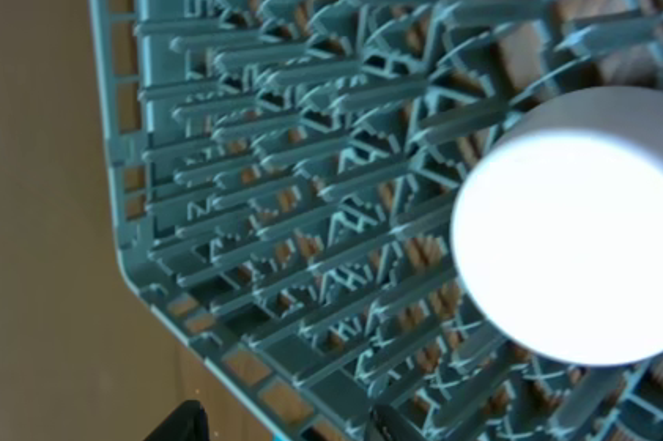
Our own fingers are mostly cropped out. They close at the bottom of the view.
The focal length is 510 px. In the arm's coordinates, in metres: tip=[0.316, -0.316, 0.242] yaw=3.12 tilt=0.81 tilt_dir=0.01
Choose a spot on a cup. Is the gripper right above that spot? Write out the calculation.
Cup: at (614, 213)
Where the gripper would land: (583, 214)
Offset right in the image ≈ 0.010 m
Offset up in the image ≈ 0.004 m
Image right, in the arm's axes = (cos(yaw), sin(yaw)) = (cos(3.12), sin(3.12)) = (-1.000, 0.022)
Image up, in the arm's axes = (-sin(yaw), cos(yaw)) = (-0.022, -1.000)
Move = offset right × image right + offset up × image up = 0.010 × (-1.000, 0.022) + 0.004 × (-0.022, -1.000) = (-0.010, -0.004) m
Goal = tip + move = (0.316, -0.316) + (-0.010, -0.004) = (0.306, -0.320) m
Length of the move = √((-0.010)² + (-0.004)²) = 0.011 m
Lined up (within 0.02 m)? 0.011 < 0.02, so yes
